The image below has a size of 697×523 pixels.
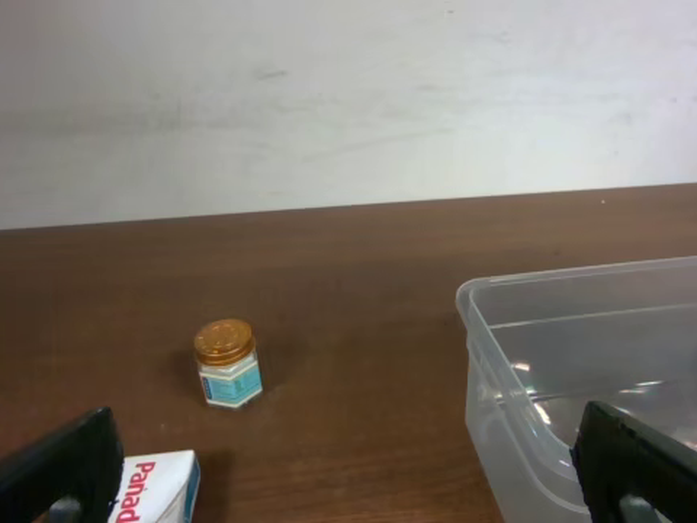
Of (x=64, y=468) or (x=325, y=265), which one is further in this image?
(x=325, y=265)

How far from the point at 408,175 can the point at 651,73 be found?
32.5 cm

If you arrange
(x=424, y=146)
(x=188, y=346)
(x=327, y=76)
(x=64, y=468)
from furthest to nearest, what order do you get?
(x=424, y=146)
(x=327, y=76)
(x=188, y=346)
(x=64, y=468)

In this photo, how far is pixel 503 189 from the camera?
63.8 centimetres

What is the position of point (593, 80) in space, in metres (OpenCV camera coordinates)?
(0.304, -0.225, 0.579)

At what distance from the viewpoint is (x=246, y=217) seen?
608 millimetres

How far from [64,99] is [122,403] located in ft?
1.288

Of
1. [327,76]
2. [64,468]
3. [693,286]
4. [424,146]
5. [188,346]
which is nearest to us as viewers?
[64,468]

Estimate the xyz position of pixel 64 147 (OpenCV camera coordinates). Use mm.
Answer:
(-342, -138, 568)

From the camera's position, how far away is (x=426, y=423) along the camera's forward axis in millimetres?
309

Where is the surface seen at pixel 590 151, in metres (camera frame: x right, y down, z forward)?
(0.322, -0.146, 0.622)

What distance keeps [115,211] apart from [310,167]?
0.258 meters

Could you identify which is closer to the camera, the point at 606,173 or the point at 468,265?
the point at 468,265

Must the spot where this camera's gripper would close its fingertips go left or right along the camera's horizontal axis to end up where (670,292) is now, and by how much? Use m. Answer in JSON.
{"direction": "right", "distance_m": 0.199}

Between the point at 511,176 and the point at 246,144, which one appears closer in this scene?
the point at 246,144

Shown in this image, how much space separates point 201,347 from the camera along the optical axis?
308mm

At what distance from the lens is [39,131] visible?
55.7 cm

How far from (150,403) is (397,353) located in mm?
184

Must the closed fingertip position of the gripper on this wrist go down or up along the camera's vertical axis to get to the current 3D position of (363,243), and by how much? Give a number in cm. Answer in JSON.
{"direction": "up", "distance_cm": 5.4}

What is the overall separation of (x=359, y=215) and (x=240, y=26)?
254 millimetres

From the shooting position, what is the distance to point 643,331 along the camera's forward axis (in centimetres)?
29.9

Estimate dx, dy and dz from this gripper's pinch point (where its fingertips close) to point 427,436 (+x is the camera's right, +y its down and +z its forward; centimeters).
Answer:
(5.1, 7.8, 20.4)

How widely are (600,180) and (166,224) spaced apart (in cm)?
58.4

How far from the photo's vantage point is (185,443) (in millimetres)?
301

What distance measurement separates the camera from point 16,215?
0.602 m

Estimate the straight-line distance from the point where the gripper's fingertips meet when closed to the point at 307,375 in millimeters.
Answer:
263

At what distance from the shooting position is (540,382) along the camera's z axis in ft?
1.020
